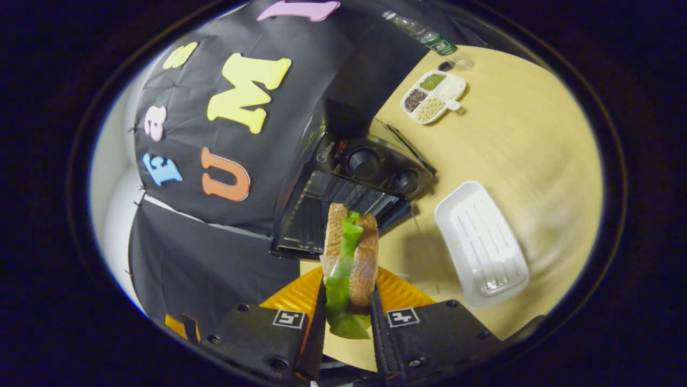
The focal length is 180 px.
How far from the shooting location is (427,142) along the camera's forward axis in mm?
285

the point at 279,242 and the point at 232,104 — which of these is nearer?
the point at 279,242

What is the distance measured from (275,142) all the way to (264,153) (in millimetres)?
72

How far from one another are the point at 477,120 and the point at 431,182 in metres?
0.15

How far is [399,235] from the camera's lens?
11.85 inches

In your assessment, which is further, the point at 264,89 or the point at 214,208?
the point at 214,208

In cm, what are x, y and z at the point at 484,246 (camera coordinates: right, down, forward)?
(16.4, 6.7, 14.3)

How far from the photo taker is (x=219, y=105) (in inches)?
17.00

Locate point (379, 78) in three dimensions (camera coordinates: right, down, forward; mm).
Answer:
(118, -454, 444)

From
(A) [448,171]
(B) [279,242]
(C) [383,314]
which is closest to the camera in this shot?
(C) [383,314]

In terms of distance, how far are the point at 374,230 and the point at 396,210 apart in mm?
183

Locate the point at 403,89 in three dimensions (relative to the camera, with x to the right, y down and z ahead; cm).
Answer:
(16.5, -33.8, 37.1)

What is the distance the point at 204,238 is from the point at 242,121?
76.8cm

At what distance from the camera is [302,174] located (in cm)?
21.9

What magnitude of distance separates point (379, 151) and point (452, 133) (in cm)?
15.9

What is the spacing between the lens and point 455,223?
19.3cm

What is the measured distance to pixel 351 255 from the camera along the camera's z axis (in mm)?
105

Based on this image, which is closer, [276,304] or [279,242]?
[276,304]

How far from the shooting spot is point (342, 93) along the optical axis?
1.624 ft

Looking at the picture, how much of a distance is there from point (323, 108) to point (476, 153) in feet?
0.80

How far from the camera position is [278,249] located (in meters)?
0.37

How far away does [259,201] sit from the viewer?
2.523 ft

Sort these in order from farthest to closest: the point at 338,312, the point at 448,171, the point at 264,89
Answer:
the point at 264,89 > the point at 448,171 > the point at 338,312
